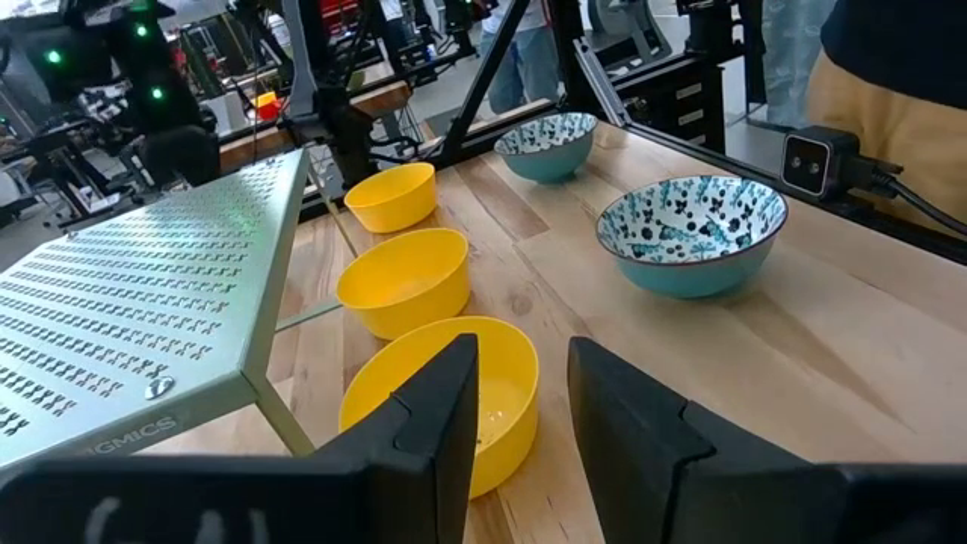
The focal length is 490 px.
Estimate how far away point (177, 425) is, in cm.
15.6
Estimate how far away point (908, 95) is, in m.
0.341
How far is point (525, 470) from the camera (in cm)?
27.9
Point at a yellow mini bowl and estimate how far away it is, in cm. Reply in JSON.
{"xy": [390, 201], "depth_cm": 57.5}
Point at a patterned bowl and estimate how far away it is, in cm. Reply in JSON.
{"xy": [686, 231], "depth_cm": 39.5}
